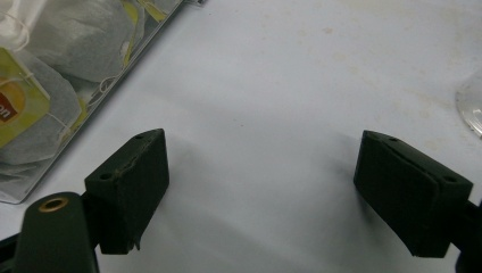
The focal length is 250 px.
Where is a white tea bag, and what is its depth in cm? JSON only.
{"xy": [82, 32], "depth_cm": 9.5}
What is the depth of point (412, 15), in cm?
15.2
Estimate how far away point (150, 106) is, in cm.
12.0
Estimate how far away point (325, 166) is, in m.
0.107
